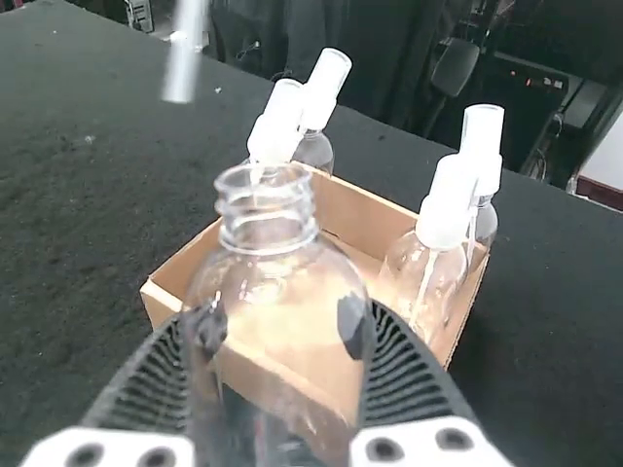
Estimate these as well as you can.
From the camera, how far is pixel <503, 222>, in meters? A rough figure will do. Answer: Around 0.41 m
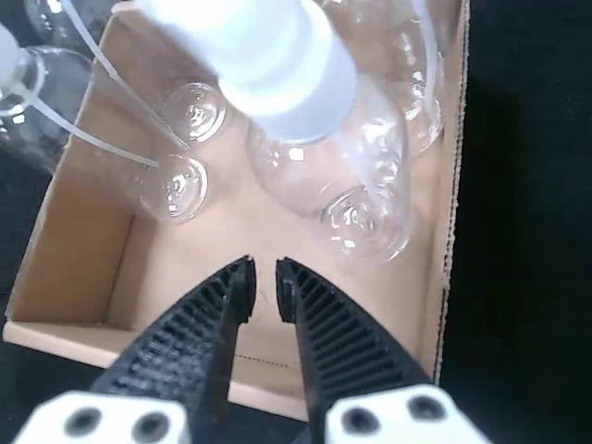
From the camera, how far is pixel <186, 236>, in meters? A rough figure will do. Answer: Around 0.21 m
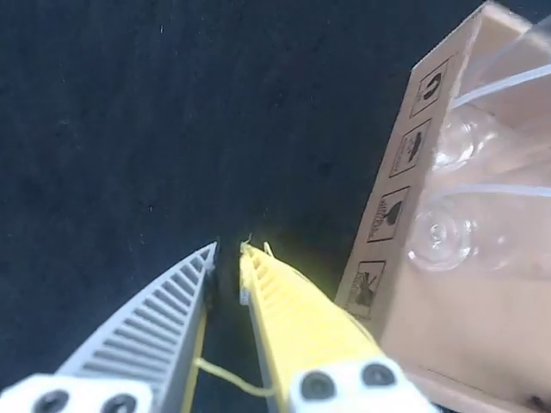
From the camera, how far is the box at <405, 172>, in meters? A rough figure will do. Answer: Around 0.16 m
